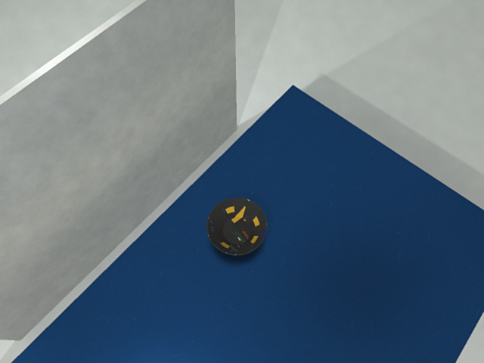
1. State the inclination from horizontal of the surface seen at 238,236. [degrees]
0
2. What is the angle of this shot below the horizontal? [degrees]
65
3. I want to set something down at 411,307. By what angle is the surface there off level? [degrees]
0
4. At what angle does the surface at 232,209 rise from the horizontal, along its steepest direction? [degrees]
49
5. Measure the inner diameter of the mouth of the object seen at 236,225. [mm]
172
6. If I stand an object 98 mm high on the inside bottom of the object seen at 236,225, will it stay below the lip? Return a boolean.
false
